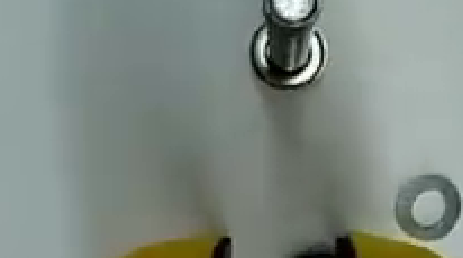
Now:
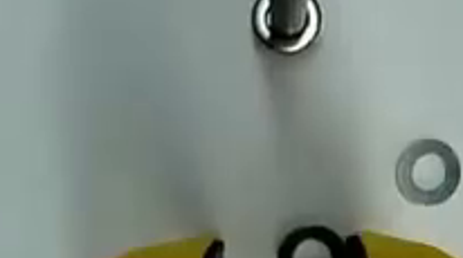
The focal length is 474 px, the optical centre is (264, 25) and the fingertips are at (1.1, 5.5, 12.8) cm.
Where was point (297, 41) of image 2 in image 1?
[299, 75]
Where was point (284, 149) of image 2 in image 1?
[285, 181]
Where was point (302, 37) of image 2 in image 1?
[304, 71]
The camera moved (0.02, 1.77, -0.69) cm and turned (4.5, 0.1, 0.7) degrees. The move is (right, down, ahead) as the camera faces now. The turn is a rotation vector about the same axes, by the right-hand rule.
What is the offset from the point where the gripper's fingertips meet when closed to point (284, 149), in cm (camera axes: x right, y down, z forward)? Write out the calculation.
Match in image 1: (285, 181)
Lens distortion: small
Without the rotation = (285, 181) rotated by (-4.5, -0.1, -0.7) degrees = (287, 223)
Parallax in y = 223 − 149 = 74 px
Pixels from centre = 223 − 25 = 198 px
Depth = (focal length × move down − pixels from centre × move ahead) ÷ parallax = (474 × 1.77 − 198 × (-0.69)) ÷ 74 = (838.98 − (-136.62)) ÷ 74 = 975.6 ÷ 74 = 13.2 cm
Right of the camera ≈ 0.6 cm
Down from the camera ≈ 3.6 cm
Offset = (right, down, depth) − fingertips = (0.6, 3.6, 13.2) − (1.1, 5.5, 12.8) = (-0.5, -1.9, 0.4) cm
Would closing now pinch that exact spot? no
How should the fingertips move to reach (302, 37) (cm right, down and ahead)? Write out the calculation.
Match in image 1: (304, 71)
Lens distortion: small
Without the rotation = (304, 71) rotated by (-4.5, -0.1, -0.7) degrees = (304, 108)
Parallax in y = 108 − 37 = 71 px
Pixels from centre = 108 − 25 = 83 px
Depth = (focal length × move down − pixels from centre × move ahead) ÷ parallax = (474 × 1.77 − 83 × (-0.69)) ÷ 71 = (838.98 − (-57.27)) ÷ 71 = 896.25 ÷ 71 = 12.6 cm
Right of the camera = (x − centre x) × depth ÷ focal length = (302 − 264) × 12.6 ÷ 474 = 1.0 cm
Down from the camera = (y − centre y) × depth ÷ focal length = (37 − 25) × 12.6 ÷ 474 = 0.3 cm
Offset = (right, down, depth) − fingertips = (1.0, 0.3, 12.6) − (1.1, 5.5, 12.8) = (-0.1, -5.2, -0.2) cm
Would closing now pinch that exact spot? no
